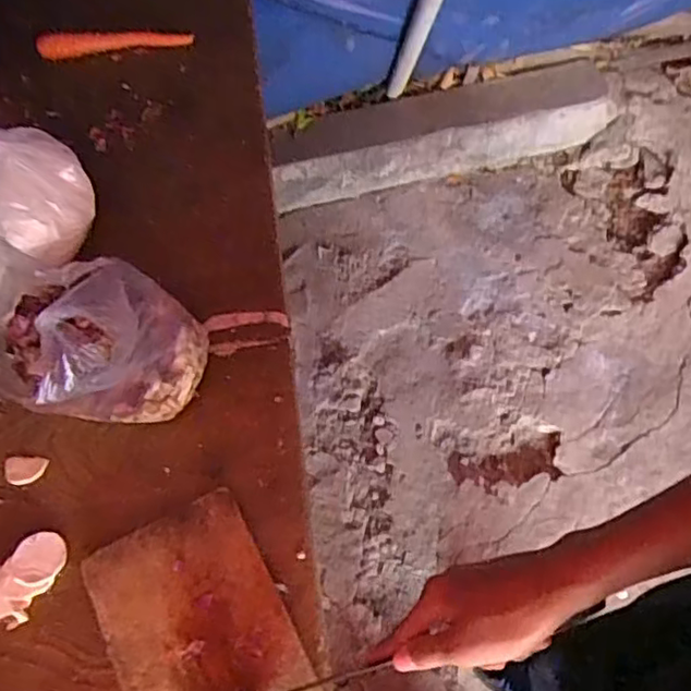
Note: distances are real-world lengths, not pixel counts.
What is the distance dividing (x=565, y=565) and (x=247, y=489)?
30.0 cm

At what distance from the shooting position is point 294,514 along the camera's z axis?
1.999 feet

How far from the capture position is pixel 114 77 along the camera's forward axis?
2.795 ft

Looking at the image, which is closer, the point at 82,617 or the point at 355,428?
the point at 82,617

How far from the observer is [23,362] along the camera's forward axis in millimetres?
608

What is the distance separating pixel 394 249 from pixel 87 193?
1.018 meters

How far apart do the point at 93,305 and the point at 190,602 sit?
25.1 cm

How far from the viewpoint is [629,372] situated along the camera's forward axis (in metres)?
1.457

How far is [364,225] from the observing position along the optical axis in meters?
1.675

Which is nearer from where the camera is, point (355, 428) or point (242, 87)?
point (242, 87)

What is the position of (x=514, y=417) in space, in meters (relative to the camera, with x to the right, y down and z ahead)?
(0.347, 0.149, 1.424)

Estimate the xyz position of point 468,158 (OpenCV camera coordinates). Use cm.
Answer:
(29.1, -44.3, 165.5)

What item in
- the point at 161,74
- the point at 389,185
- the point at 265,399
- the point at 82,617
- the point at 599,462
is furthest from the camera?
the point at 389,185

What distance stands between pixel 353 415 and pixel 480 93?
0.823 metres

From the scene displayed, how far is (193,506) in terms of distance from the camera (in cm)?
60.2

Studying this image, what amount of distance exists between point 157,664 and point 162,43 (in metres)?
0.708

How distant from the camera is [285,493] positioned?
61.7cm

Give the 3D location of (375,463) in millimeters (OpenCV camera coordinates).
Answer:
(61, 239, 1407)

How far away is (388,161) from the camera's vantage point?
63.07 inches

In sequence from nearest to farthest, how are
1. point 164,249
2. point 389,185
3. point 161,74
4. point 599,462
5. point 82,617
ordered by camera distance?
point 82,617, point 164,249, point 161,74, point 599,462, point 389,185

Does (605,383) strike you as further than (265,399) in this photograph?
Yes

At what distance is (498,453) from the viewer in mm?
1397

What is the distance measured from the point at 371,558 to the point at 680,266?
3.055ft
